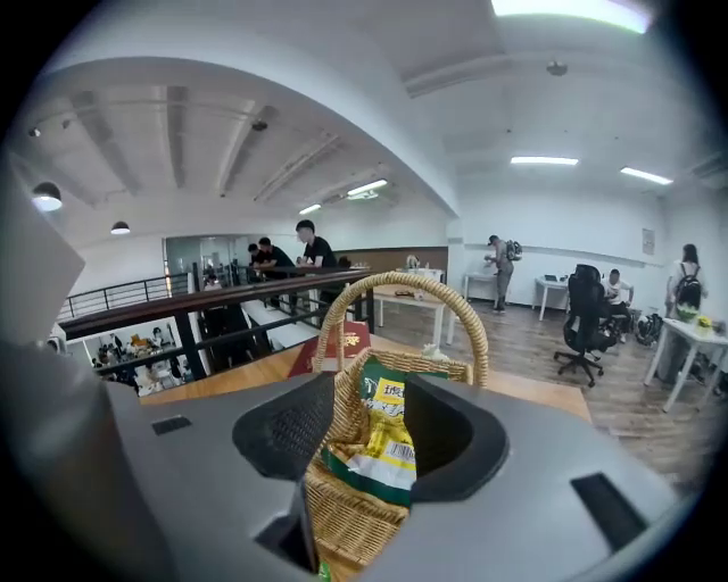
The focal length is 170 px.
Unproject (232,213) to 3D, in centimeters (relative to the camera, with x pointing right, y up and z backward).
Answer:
(-450.3, 262.9, -470.6)

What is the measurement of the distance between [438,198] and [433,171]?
490 mm

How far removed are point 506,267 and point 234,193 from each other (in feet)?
26.643

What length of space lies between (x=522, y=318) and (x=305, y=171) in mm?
6126

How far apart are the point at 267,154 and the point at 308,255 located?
3.214 meters

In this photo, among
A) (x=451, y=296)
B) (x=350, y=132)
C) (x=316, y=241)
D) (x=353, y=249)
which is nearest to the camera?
(x=451, y=296)

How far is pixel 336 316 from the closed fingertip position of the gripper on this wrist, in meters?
0.056

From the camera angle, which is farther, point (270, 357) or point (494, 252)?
point (494, 252)

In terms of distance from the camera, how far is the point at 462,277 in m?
4.111

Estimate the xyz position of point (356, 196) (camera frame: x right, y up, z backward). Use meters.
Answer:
(-0.245, 2.680, -4.519)

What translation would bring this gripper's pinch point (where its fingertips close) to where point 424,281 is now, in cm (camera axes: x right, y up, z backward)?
(5.2, 6.0, -1.9)

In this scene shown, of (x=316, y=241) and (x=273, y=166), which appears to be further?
(x=273, y=166)

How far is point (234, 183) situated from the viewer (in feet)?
13.074

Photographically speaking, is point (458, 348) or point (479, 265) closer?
point (458, 348)

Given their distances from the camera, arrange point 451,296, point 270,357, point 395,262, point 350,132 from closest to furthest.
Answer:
point 451,296 → point 270,357 → point 350,132 → point 395,262

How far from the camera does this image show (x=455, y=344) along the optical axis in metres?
2.137

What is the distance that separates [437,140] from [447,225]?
83.64 inches

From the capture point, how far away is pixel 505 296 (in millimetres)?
3236

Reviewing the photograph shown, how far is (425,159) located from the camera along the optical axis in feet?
6.673

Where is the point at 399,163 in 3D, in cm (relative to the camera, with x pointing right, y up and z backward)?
(37.6, 138.7, -160.4)

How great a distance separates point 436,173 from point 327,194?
3831 millimetres

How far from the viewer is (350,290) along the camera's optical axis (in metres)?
0.146

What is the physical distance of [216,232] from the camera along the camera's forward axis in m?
4.478

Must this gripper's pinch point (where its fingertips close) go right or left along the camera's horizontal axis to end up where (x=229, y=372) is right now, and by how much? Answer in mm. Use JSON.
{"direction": "left", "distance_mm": 469}

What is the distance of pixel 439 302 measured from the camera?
4.646 ft

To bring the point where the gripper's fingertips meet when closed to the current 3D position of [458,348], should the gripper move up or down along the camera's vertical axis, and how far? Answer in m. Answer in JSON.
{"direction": "down", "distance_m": 0.715}

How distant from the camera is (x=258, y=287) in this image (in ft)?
2.619
